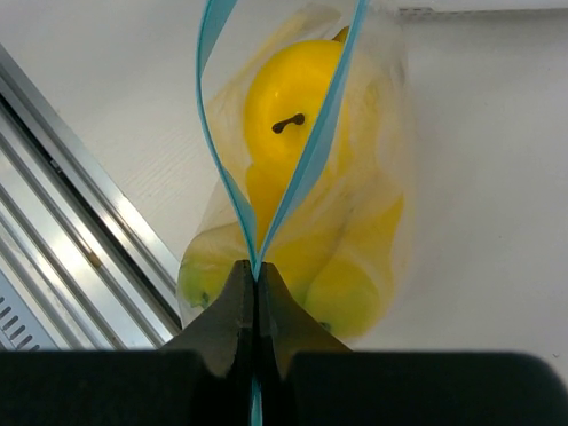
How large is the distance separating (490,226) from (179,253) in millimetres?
264

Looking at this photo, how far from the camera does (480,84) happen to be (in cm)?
38.6

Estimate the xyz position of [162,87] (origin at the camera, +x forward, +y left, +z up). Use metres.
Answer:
(0.401, 0.111, 0.114)

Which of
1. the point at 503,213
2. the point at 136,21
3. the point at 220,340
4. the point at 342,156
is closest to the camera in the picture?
the point at 220,340

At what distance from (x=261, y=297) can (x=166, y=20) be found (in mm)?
370

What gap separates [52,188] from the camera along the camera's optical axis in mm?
399

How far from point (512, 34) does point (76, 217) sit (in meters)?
0.412

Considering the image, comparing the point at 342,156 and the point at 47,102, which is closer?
the point at 342,156

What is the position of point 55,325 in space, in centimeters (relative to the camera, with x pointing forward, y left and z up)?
(38.9, 20.5, -10.1)

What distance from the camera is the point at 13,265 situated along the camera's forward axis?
0.395 meters

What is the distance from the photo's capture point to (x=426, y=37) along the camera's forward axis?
1.281 ft

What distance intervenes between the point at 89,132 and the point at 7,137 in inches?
3.22

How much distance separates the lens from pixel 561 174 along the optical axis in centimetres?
37.8

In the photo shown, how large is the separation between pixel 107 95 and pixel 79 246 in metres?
0.140

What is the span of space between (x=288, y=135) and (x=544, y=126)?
0.274 m

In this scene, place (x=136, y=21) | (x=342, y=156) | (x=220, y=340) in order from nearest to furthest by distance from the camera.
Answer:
(x=220, y=340) < (x=342, y=156) < (x=136, y=21)

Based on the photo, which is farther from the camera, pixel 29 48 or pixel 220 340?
pixel 29 48

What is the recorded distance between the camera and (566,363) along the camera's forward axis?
0.367m

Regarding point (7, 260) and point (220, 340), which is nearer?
point (220, 340)

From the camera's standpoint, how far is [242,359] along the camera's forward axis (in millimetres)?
72

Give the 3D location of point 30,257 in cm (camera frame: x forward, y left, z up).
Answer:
(39.5, 23.1, -4.0)

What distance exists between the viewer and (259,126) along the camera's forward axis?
21.7 cm

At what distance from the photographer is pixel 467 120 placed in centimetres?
38.5
